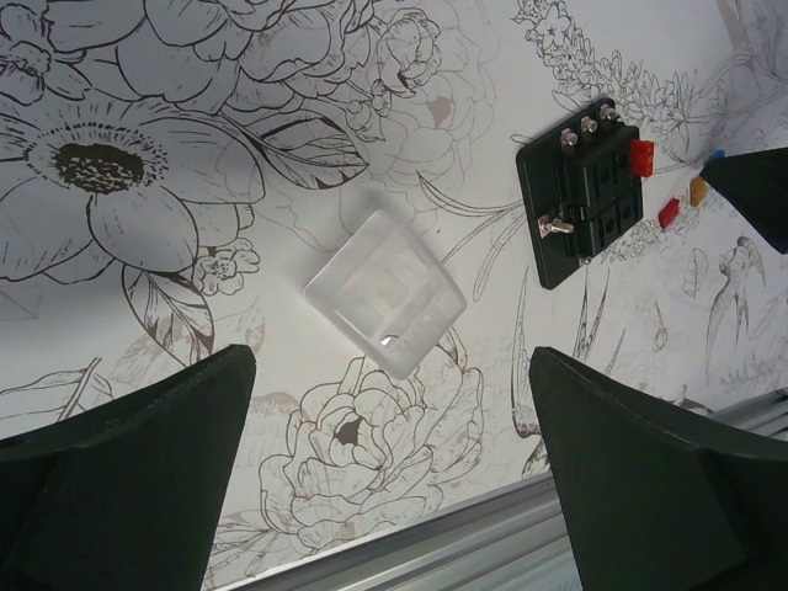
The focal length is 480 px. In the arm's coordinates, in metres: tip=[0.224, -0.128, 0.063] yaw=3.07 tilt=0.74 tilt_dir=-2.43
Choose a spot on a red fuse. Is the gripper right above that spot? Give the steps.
Red fuse: pixel (642, 150)
Going straight down, the gripper lands at: (300, 296)
Error right in the picture ≈ 0.178 m
Error up in the picture ≈ 0.051 m
Picture right, in the arm's axes = (cos(yaw), sin(yaw)) = (cos(3.07), sin(3.07)) = (-0.997, 0.072)
Picture up, in the arm's axes = (-sin(yaw), cos(yaw)) = (-0.072, -0.997)
Move = error right × picture right + error up × picture up = 0.178 × (-0.997, 0.072) + 0.051 × (-0.072, -0.997) = (-0.181, -0.038) m
Target = tip + move = (0.224, -0.128) + (-0.181, -0.038) = (0.043, -0.166) m
Distance to move = √((-0.181)² + (-0.038)²) = 0.185 m
Lined up (within 0.02 m)? 0.185 ≥ 0.02, so no
